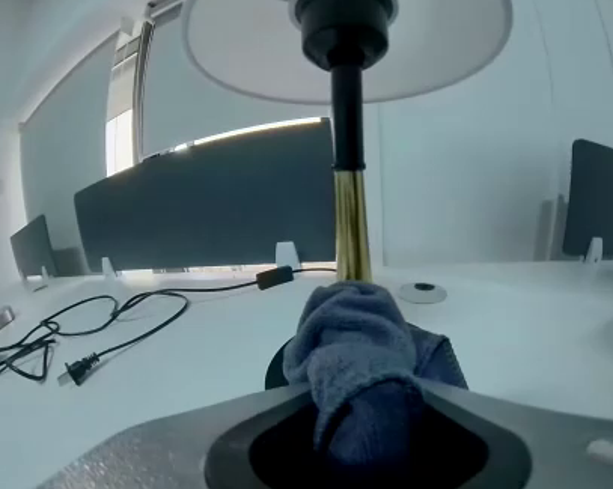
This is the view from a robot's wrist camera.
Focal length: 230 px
- the spot at pixel (195, 268) distance from viewpoint (cm): 50.0
- camera depth of the spot at pixel (443, 185) (cm): 41.8
- estimated depth of the spot at pixel (207, 193) (cm): 44.1
- the spot at pixel (207, 193) distance from the spot at pixel (213, 282) (cm): 16.7
- camera depth of the spot at pixel (195, 233) (cm): 46.9
- camera distance the spot at pixel (213, 282) minus the spot at pixel (472, 378) (cm): 31.1
